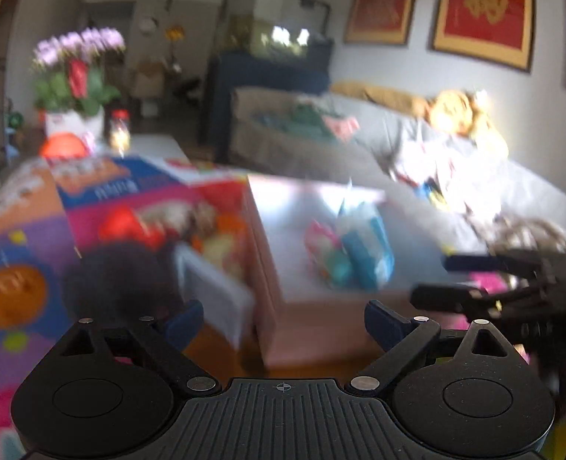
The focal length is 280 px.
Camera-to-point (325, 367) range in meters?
Approximately 0.19 m.
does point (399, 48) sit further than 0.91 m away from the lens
Yes.
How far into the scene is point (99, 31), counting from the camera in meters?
Approximately 0.64 m.
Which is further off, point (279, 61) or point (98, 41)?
Point (279, 61).
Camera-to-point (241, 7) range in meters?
Approximately 3.03 m.
